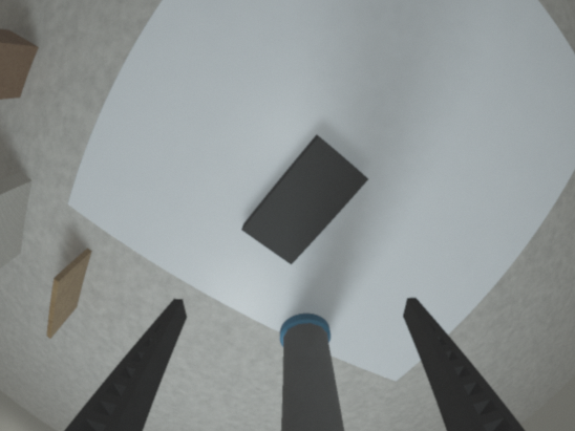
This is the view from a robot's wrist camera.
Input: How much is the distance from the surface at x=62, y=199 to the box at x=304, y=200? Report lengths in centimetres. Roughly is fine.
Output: 154
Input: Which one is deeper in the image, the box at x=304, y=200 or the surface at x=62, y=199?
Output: surface at x=62, y=199
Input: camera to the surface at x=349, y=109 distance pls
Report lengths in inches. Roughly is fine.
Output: 15
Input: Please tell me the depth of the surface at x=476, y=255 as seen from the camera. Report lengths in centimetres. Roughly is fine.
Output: 46
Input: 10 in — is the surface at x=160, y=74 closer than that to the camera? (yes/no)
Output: no
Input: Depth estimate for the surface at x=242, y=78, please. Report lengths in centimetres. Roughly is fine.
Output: 36
